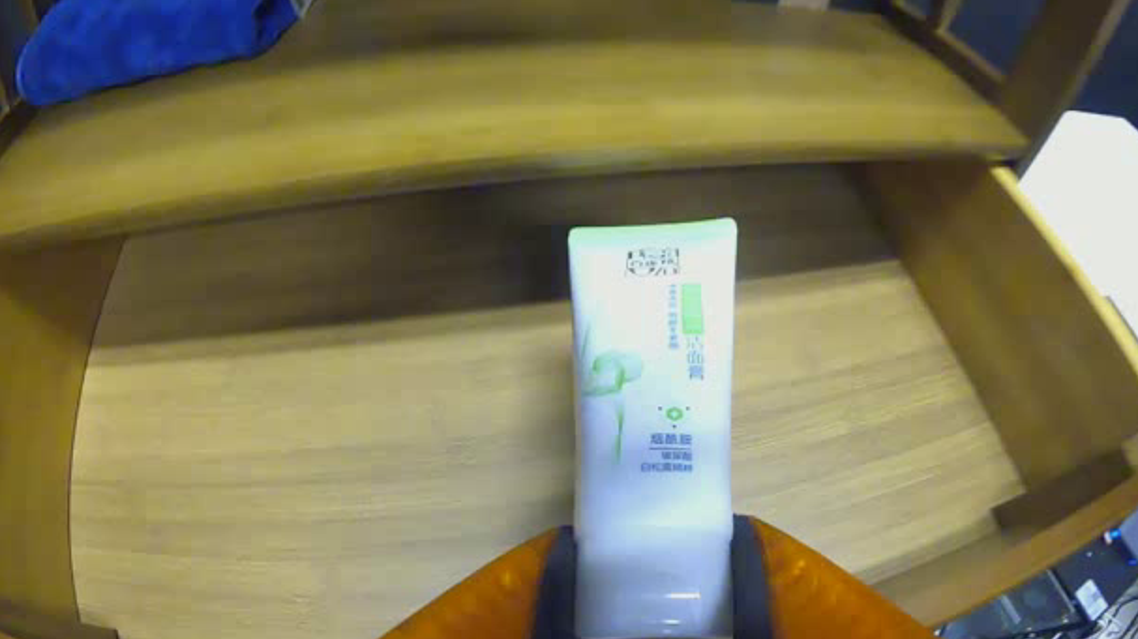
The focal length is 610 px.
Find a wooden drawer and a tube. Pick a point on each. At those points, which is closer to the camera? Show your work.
Wooden drawer: at (254, 413), depth: about 23.9 cm
Tube: at (645, 272), depth: about 15.4 cm
Comparison: 15.4 < 23.9
Closer to the camera: tube
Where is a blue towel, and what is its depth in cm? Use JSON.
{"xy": [220, 4], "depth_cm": 20.6}
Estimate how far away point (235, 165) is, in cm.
18.7
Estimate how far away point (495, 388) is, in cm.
27.9
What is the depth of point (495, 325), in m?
0.304
